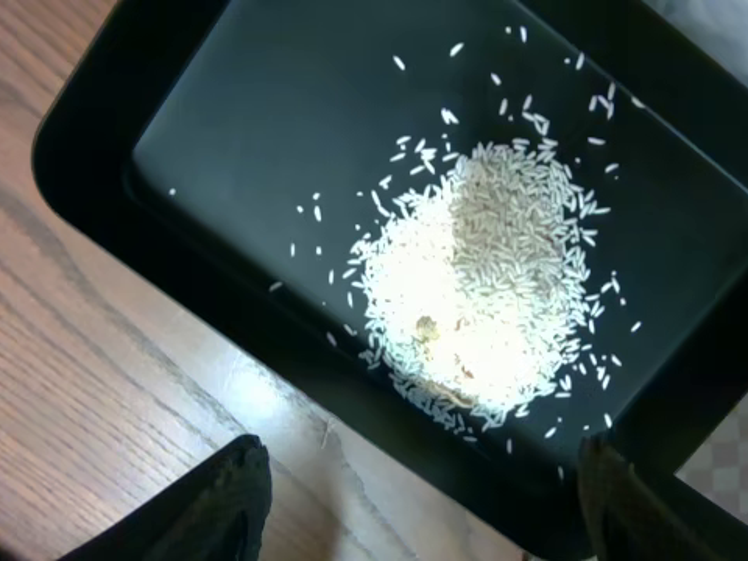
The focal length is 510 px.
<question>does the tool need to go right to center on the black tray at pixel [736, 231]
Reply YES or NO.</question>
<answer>YES.</answer>
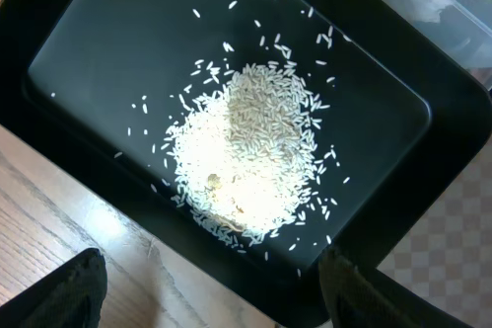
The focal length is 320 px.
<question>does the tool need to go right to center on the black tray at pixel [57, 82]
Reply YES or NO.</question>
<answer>NO.</answer>
